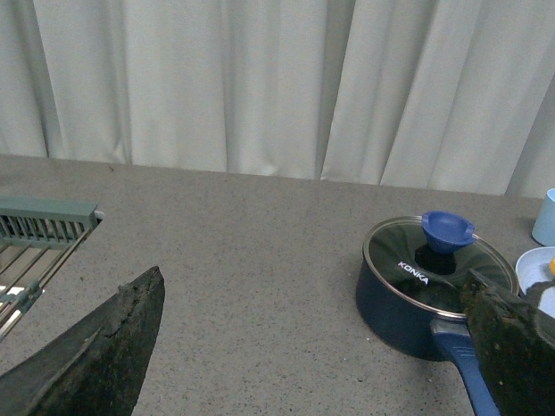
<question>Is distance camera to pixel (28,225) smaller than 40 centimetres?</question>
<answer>no</answer>
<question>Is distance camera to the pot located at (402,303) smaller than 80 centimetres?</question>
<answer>yes</answer>
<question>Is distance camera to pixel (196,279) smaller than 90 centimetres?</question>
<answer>yes</answer>
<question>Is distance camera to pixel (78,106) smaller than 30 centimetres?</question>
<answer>no</answer>
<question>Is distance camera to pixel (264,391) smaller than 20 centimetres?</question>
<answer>no</answer>
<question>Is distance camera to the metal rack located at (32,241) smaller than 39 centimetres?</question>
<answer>no</answer>
